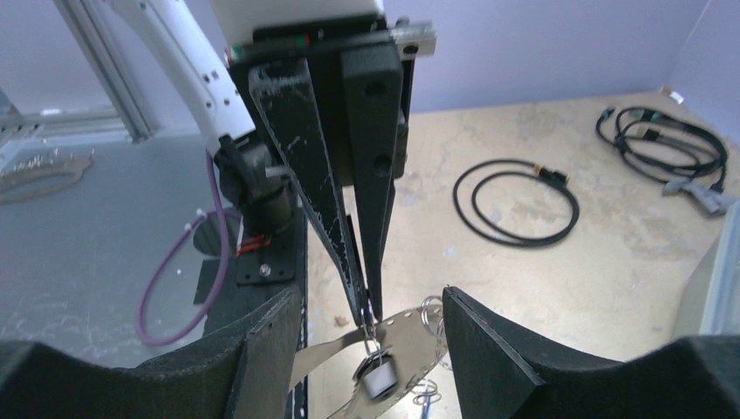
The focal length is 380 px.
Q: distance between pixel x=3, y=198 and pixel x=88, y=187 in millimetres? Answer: 118 millimetres
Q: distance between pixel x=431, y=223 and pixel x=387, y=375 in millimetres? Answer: 349 millimetres
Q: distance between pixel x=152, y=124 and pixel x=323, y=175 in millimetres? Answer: 669 millimetres
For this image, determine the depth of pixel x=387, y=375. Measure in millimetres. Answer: 179 millimetres
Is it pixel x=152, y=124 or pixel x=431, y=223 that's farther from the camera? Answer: Pixel x=152, y=124
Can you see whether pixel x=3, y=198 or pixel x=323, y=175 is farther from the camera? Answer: Pixel x=3, y=198
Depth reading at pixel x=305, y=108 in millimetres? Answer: 137 millimetres
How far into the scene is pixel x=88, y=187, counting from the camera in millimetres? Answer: 584 millimetres
